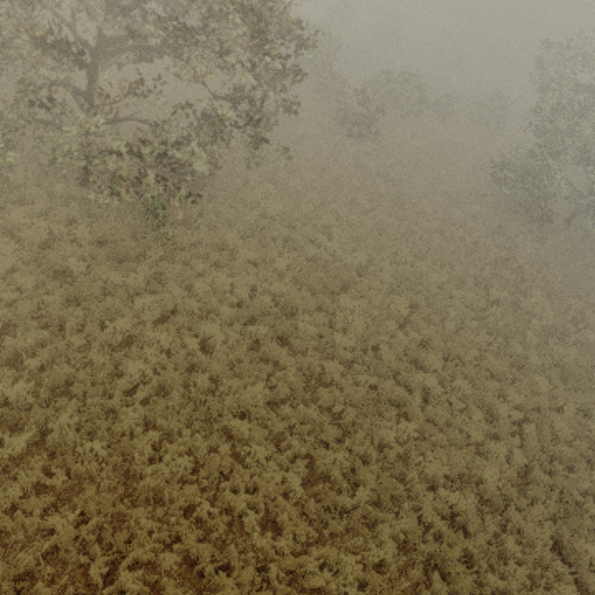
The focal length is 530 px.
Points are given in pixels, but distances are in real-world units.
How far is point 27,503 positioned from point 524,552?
34.8ft

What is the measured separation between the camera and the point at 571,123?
2464 centimetres

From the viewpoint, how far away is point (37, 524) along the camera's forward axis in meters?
10.2

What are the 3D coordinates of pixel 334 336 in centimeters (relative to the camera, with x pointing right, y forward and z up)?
(111, 1565, -100)

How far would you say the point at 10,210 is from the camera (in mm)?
15735

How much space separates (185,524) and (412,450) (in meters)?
5.98

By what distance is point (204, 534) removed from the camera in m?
10.8

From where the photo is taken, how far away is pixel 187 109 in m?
15.4

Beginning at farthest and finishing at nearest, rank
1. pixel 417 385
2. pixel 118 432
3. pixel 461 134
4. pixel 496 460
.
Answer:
pixel 461 134 → pixel 417 385 → pixel 496 460 → pixel 118 432

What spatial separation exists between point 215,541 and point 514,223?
2138 centimetres

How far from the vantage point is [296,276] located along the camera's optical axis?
17563mm

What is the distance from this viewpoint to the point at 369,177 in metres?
24.6

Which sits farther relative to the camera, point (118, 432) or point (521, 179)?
point (521, 179)

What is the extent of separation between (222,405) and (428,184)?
1901 centimetres

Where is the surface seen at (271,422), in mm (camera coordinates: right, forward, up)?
(-576, 13421, -2862)

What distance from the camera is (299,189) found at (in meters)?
22.2

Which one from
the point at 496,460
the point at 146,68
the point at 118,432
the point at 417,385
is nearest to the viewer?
the point at 118,432

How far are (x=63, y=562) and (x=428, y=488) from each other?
7.92m

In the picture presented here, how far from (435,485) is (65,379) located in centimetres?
897

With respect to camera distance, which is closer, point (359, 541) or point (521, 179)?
point (359, 541)

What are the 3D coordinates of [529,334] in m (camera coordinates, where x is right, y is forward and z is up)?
(8.35, 19.04, -1.20)

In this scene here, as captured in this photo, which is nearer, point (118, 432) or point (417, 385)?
point (118, 432)
